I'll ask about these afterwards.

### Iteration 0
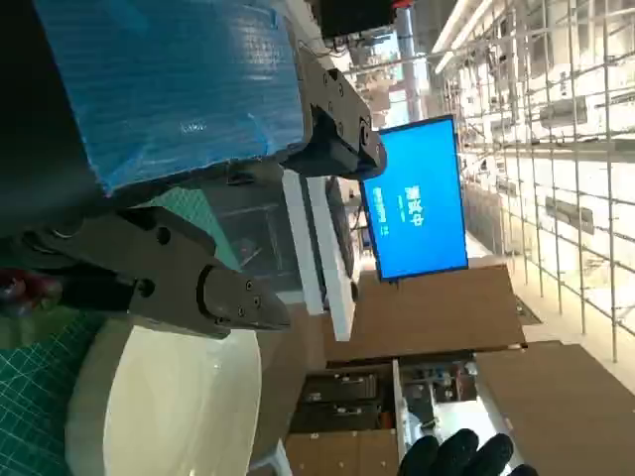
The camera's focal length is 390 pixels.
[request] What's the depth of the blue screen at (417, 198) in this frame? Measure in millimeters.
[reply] Around 1358 millimeters.
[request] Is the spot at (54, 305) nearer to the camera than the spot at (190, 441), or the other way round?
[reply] The spot at (54, 305).
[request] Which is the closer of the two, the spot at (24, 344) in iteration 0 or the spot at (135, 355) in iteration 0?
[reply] The spot at (24, 344) in iteration 0.
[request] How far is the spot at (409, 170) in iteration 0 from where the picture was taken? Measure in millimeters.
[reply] Around 1323 millimeters.

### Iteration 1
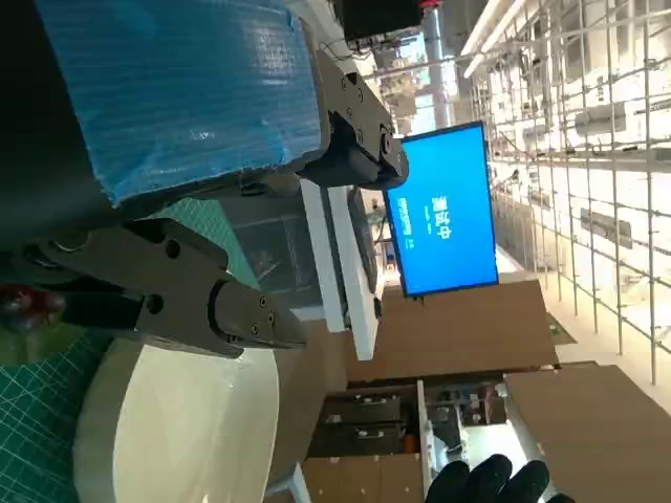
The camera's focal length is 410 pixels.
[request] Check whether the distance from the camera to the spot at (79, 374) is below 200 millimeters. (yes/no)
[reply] No.
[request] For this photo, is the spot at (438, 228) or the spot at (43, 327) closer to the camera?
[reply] The spot at (43, 327).
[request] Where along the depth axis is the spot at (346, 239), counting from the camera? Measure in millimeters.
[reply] Around 1350 millimeters.
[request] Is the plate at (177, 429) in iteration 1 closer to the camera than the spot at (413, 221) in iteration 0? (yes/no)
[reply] Yes.

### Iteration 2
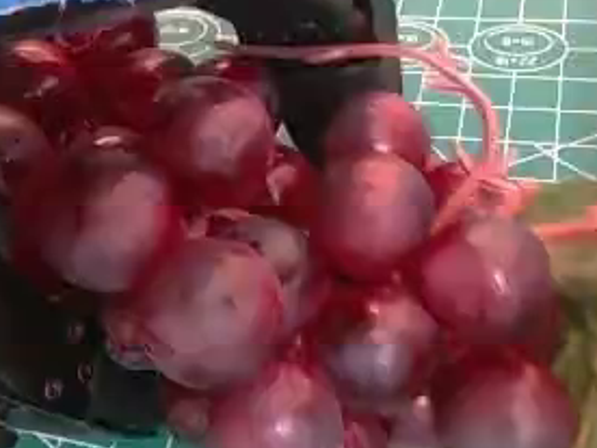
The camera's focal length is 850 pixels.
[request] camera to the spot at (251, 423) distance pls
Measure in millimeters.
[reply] Around 102 millimeters.
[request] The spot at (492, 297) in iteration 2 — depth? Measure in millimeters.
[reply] Around 109 millimeters.

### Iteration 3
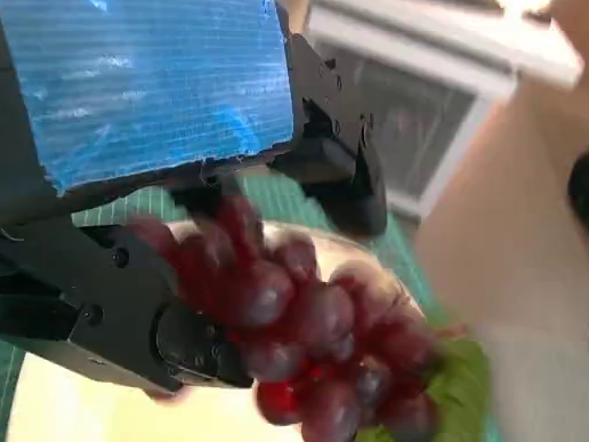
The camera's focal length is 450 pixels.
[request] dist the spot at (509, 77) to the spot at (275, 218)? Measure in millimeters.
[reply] Around 917 millimeters.
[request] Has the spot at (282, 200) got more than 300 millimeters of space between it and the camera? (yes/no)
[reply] Yes.
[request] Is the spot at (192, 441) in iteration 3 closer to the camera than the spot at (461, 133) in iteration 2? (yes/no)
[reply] No.
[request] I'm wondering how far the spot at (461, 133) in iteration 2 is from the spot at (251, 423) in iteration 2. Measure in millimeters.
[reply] Around 92 millimeters.
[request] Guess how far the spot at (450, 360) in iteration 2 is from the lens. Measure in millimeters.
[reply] Around 114 millimeters.
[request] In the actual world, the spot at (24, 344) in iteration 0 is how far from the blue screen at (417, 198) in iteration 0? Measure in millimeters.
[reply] Around 1260 millimeters.
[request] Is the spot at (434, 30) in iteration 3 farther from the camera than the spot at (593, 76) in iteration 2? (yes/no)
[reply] Yes.
